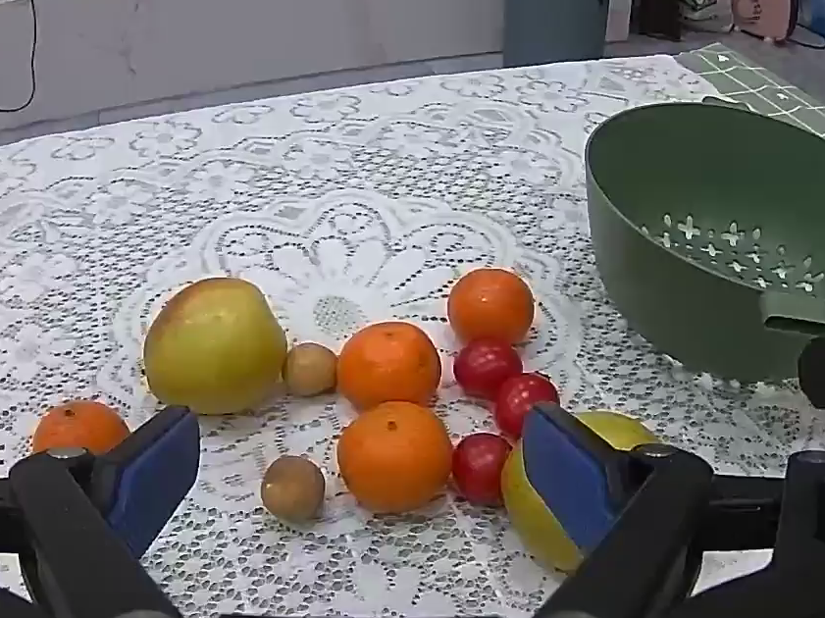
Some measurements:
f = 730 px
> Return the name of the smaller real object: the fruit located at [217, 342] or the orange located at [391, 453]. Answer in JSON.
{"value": "orange"}
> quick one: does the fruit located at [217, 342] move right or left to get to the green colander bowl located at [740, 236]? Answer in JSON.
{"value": "right"}
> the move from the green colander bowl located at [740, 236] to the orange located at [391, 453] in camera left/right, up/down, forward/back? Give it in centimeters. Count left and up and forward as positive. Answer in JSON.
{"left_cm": 23.9, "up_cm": -8.7, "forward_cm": -16.0}
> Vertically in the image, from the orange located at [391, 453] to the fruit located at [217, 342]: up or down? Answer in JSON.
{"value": "up"}
